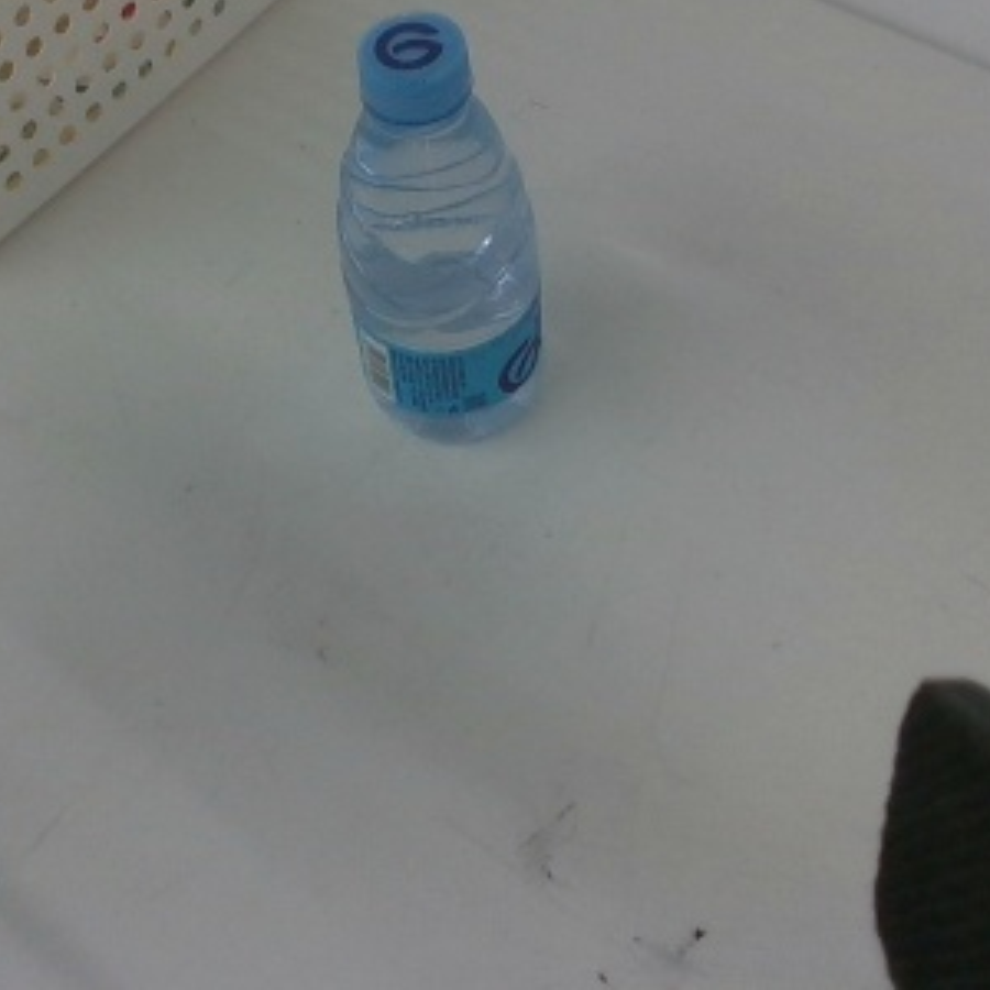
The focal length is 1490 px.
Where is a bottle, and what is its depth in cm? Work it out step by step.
Pixel: (433, 216)
Edges: (342, 239), (529, 216)
Apparent span = √((529 - 342)² + (239 - 216)²) = 188 px
Physical span ≈ 5.9 cm
Depth = focal length · physical span / apparent span = 1490 · 5.9 / 188 = 46.8 cm
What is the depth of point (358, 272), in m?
0.481
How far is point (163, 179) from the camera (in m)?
0.626
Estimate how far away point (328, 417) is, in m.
0.545
